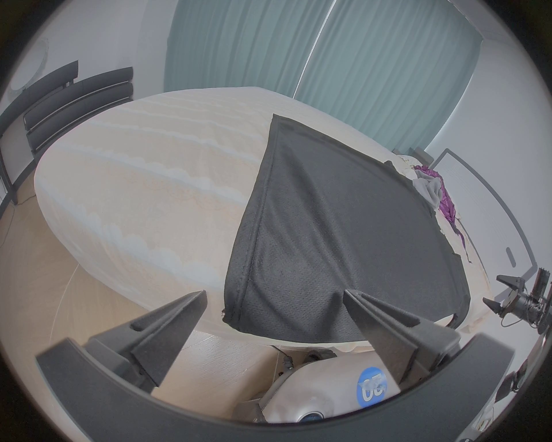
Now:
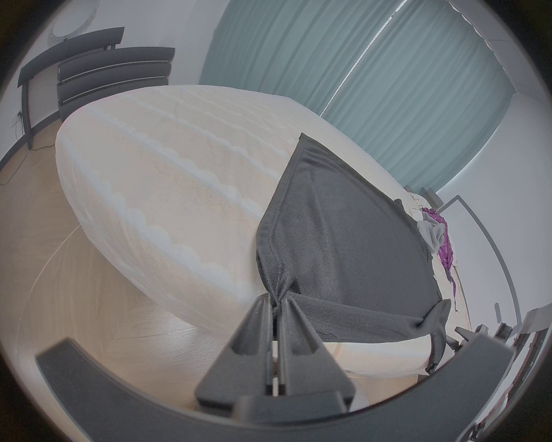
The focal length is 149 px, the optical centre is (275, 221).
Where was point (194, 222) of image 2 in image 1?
[168, 221]
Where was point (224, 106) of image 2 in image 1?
[189, 106]
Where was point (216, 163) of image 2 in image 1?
[185, 158]
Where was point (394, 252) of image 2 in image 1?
[396, 213]
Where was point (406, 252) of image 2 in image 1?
[408, 211]
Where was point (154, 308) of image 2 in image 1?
hidden
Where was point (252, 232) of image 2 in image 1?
[233, 218]
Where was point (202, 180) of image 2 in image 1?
[171, 179]
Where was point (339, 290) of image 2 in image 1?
[345, 262]
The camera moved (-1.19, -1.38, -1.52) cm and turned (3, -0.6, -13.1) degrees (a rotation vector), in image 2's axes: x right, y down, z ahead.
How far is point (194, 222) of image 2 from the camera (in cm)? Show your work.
In image 1: (168, 221)
Lens distortion: too large to triangulate
Depth by eye ~ 11.8 cm
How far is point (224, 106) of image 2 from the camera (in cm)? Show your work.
In image 1: (189, 106)
Lens distortion: too large to triangulate
Depth by eye ~ 29.8 cm
